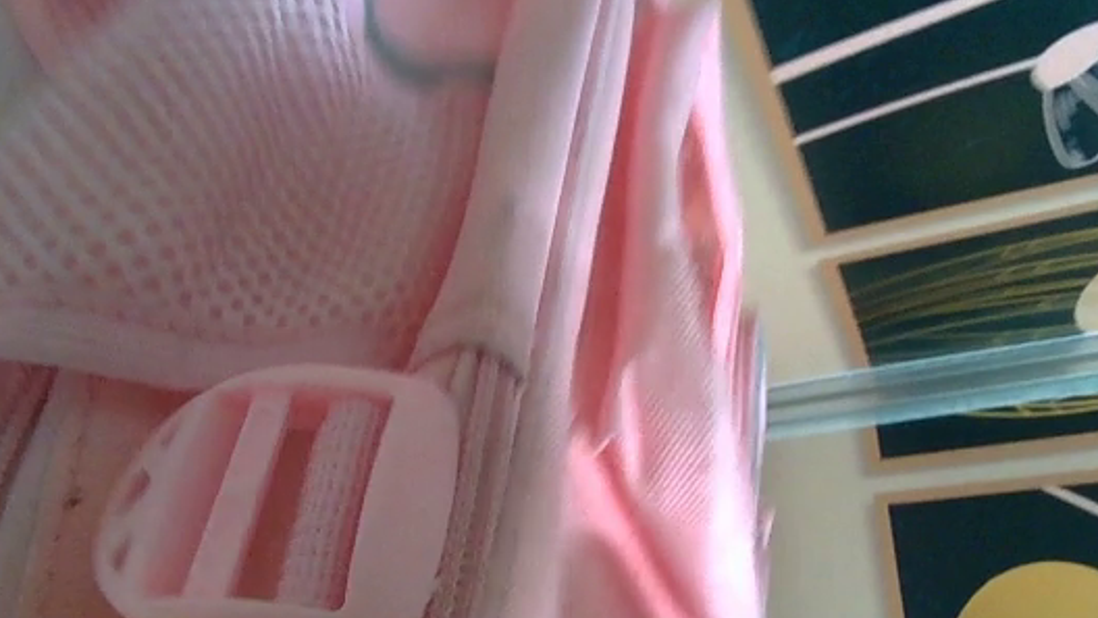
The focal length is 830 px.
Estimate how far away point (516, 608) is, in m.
0.09
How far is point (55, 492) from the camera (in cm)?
9.6
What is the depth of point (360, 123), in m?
0.12
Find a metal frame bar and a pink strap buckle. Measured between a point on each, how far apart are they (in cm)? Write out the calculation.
Metal frame bar: pixel (1030, 375), depth: about 71.8 cm
Pink strap buckle: pixel (283, 523), depth: about 8.5 cm
Gap across the image: about 43.7 cm
Depth gap = 71.8 - 8.5 = 63.3 cm
Straight-line distance = sqrt(gap across the image^2 + depth gap^2) = sqrt(43.7^2 + 63.3^2) = 76.9 cm
